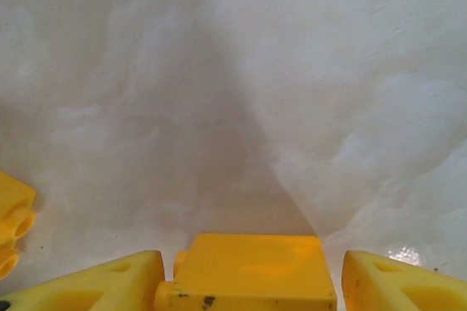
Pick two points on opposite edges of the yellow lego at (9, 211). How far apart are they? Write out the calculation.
Real span: about 3.2 cm
Opposite edges: (9, 176), (9, 272)
Span in pixels = 272 - 176 = 96 px
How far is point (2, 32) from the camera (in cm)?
9.9
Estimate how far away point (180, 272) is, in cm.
8.0
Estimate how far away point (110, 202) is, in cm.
10.6
